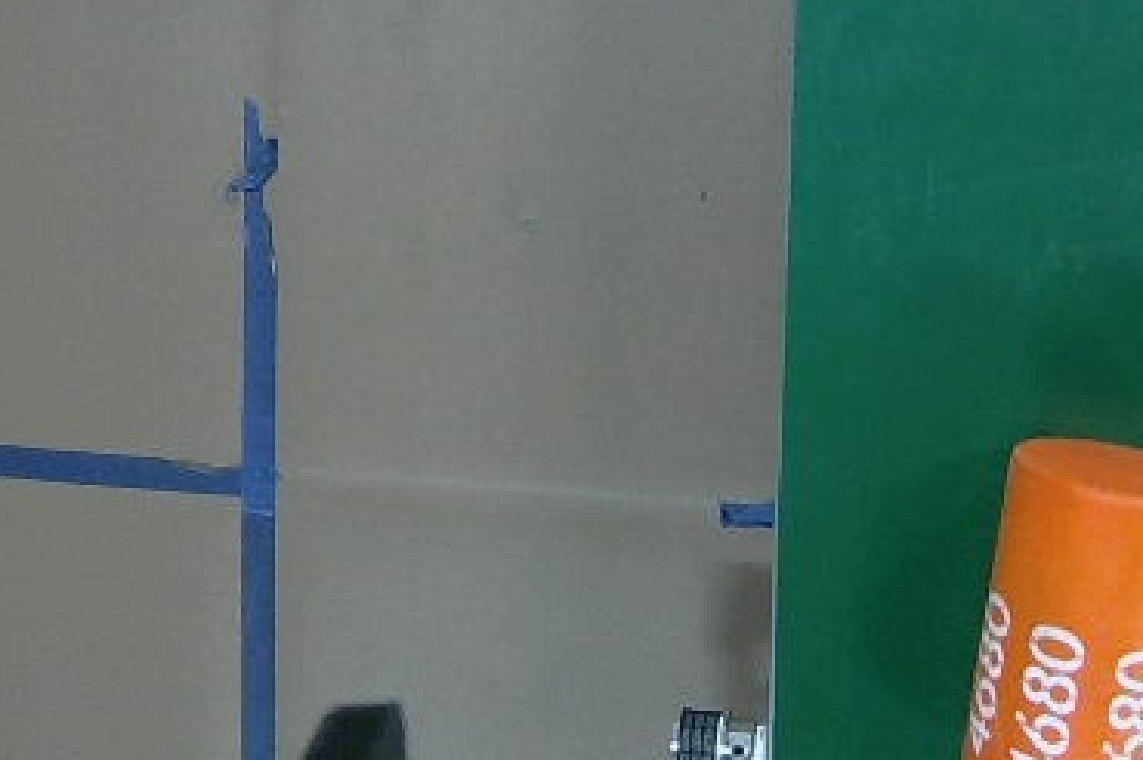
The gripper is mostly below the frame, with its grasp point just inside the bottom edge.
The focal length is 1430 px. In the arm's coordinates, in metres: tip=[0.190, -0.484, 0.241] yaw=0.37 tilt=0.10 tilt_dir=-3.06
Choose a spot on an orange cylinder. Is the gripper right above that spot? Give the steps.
Orange cylinder: at (1098, 610)
Spot straight below the gripper: (853, 421)
Gap right in the picture ≈ 0.050 m
Gap up in the picture ≈ -0.032 m
Picture right, in the arm's axes = (cos(yaw), sin(yaw)) = (cos(0.37), sin(0.37)) = (0.932, 0.362)
Picture up, in the arm's axes = (-sin(yaw), cos(yaw)) = (-0.362, 0.932)
Move = gap right * picture right + gap up * picture up = 0.050 * (0.932, 0.362) + (-0.032) * (-0.362, 0.932) = (0.058, -0.012) m
Target = tip + move = (0.190, -0.484) + (0.058, -0.012) = (0.248, -0.496) m
Length of the move = sqrt(0.058^2 + (-0.012)^2) = 0.059 m
Lined up (within 0.02 m)? 0.059 >= 0.02, so no
